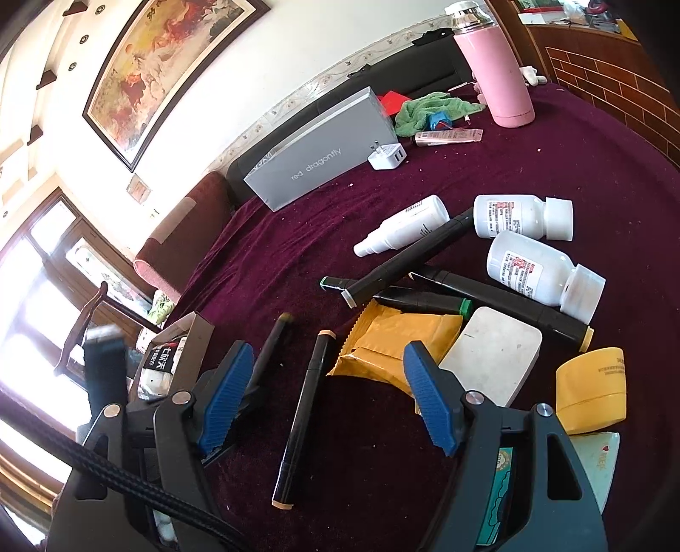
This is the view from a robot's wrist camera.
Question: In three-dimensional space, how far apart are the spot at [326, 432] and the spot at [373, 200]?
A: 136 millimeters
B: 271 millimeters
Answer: B: 271 millimeters

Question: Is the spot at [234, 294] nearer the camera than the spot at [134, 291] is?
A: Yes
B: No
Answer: A: Yes

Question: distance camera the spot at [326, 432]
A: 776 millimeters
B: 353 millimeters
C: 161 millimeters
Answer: C: 161 millimeters

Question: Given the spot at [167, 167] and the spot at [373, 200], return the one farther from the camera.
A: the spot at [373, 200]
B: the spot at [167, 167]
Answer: B: the spot at [167, 167]

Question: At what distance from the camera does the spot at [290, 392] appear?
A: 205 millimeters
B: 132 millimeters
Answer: A: 205 millimeters

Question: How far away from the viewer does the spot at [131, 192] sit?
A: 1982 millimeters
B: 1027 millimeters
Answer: A: 1982 millimeters

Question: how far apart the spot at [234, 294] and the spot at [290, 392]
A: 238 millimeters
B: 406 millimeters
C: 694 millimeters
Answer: A: 238 millimeters

